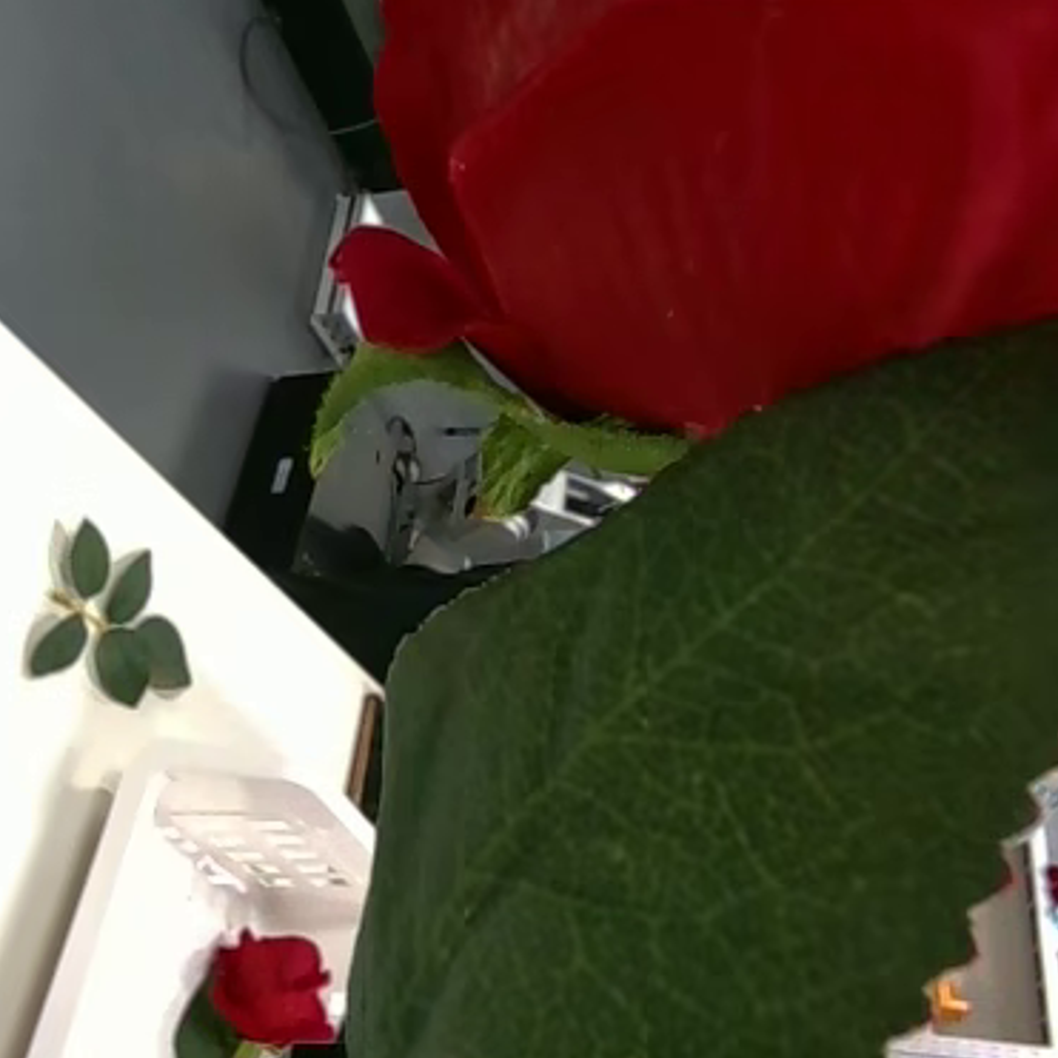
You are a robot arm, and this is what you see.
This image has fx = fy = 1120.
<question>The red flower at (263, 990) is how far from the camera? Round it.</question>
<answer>around 69 centimeters</answer>
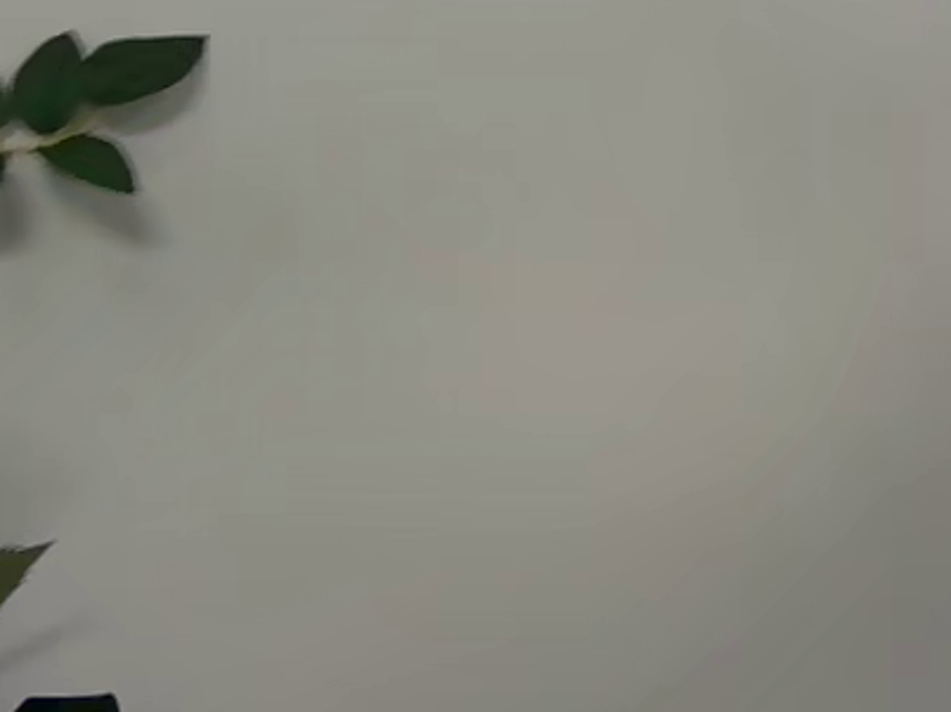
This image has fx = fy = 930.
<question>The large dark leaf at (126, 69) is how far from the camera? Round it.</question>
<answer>around 46 centimeters</answer>
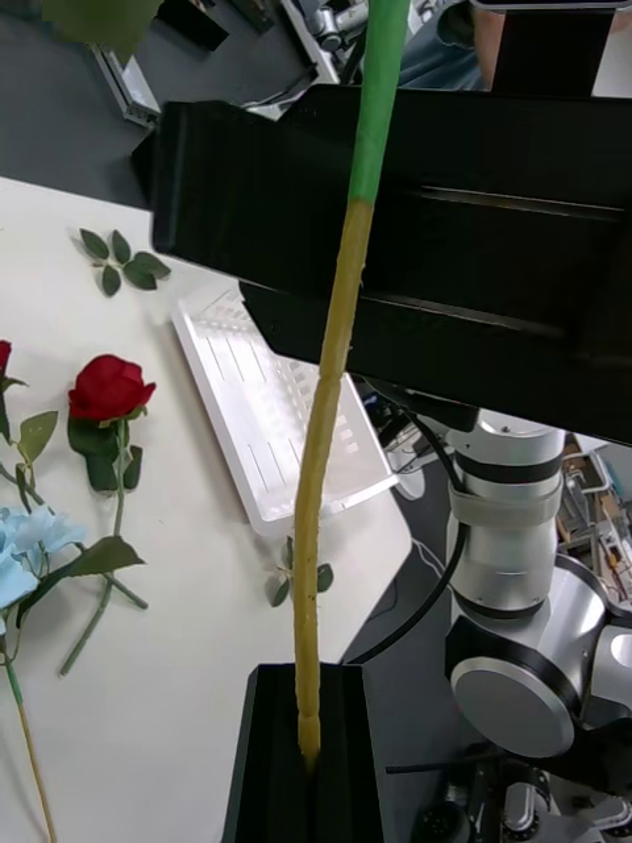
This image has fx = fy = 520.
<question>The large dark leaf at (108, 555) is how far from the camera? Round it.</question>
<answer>around 42 centimeters</answer>
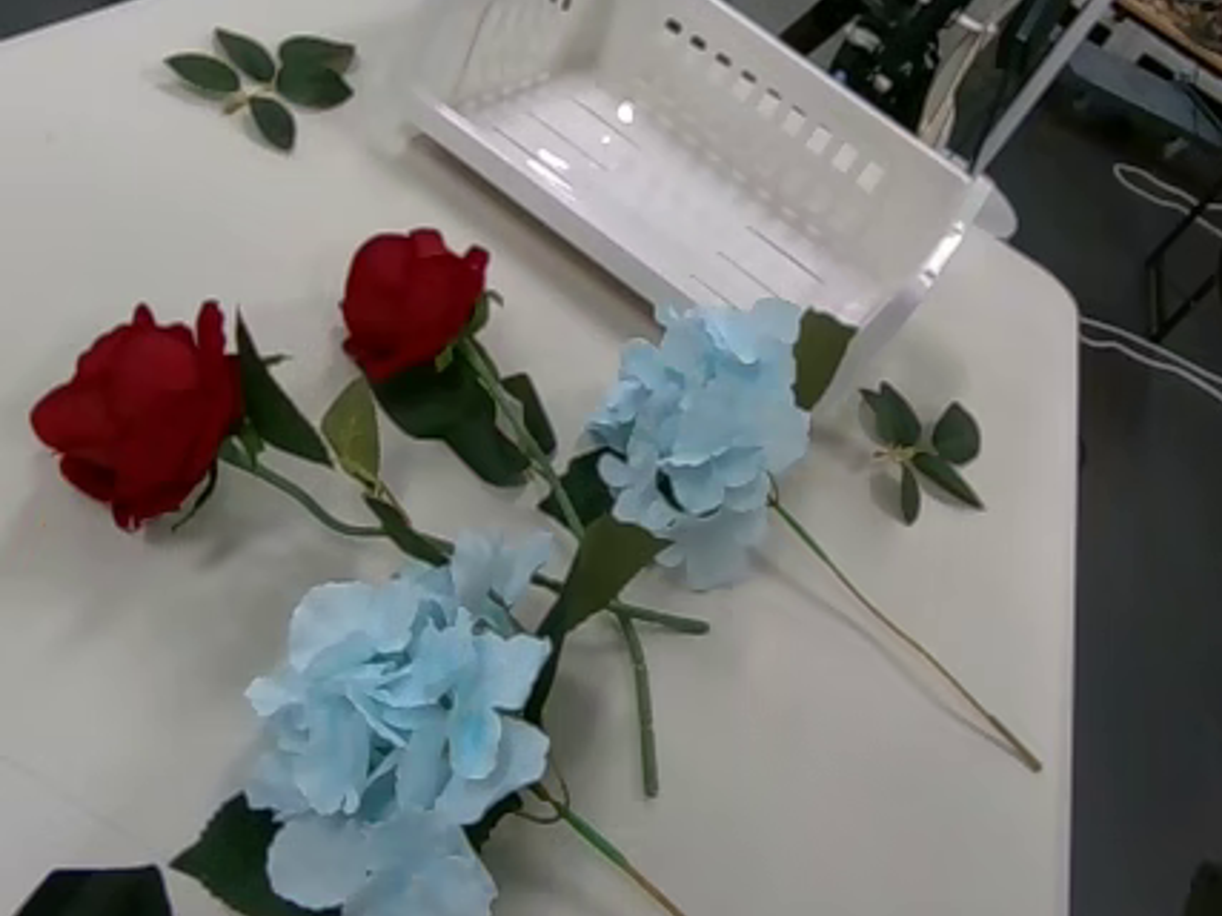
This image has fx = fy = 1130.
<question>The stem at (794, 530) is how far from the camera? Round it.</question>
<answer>around 65 centimeters</answer>
